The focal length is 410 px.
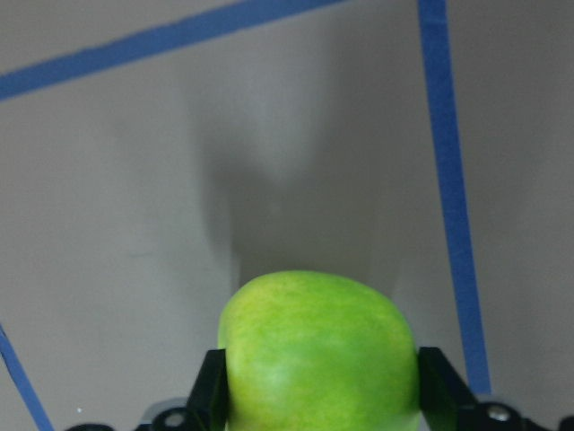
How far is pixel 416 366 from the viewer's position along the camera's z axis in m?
0.151

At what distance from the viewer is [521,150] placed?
0.170 meters

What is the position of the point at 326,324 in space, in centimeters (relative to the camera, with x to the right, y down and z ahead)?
(1.2, 3.8, 14.4)

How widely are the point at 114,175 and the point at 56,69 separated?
5.2 centimetres

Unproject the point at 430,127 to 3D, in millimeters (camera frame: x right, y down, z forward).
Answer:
(58, -36, 171)

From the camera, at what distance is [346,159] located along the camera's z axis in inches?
7.04

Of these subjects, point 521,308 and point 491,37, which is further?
point 521,308

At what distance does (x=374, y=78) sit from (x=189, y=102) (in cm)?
7.9

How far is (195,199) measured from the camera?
0.193m

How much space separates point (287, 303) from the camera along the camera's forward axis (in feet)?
0.498

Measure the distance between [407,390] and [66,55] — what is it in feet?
0.634

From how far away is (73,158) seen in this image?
194 millimetres

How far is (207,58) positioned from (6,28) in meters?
0.091

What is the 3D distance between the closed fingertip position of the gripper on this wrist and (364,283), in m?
0.049

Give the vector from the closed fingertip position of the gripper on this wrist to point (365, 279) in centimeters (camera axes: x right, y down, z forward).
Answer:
(2.3, -2.8, 3.4)

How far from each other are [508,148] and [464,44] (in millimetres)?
46

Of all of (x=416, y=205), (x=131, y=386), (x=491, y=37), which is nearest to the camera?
(x=491, y=37)

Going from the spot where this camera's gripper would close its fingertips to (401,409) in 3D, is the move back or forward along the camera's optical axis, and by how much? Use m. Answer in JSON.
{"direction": "back", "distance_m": 0.020}

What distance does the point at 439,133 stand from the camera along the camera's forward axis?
17.1cm

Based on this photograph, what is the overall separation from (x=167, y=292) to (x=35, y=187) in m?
0.082

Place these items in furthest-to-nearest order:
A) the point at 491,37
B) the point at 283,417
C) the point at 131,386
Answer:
the point at 131,386 → the point at 491,37 → the point at 283,417

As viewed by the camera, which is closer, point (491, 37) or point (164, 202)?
point (491, 37)

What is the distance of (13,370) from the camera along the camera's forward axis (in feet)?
0.781

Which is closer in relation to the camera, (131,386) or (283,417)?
(283,417)

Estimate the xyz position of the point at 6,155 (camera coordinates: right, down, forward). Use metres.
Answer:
(-0.136, -0.028, 0.198)

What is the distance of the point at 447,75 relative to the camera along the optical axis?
0.165m

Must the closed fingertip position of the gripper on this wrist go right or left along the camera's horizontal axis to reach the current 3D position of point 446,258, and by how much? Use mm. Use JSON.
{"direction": "right", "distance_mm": 58}
